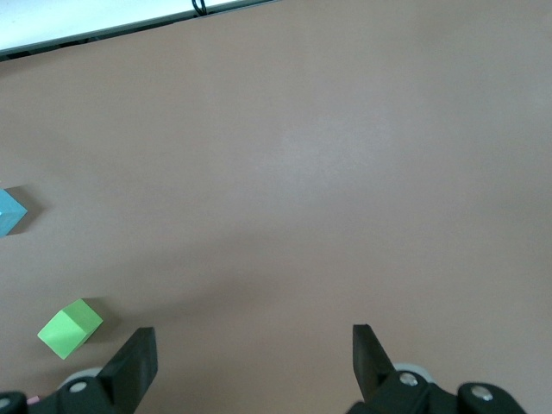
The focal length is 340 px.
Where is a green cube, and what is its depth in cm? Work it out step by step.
Location: (75, 323)
Opposite edges: (56, 314), (83, 341)
Size in the image = √((83 − 56)² + (341 − 314)²) = 38 px
Physical size ≈ 6.4 cm
Distance = focal length × physical size / size in the image = 340 × 6.4 / 38 = 57.3 cm
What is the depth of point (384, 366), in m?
0.115
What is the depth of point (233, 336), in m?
0.615
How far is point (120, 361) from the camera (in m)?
0.118
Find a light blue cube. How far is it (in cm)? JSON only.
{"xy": [12, 211], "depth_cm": 56.3}
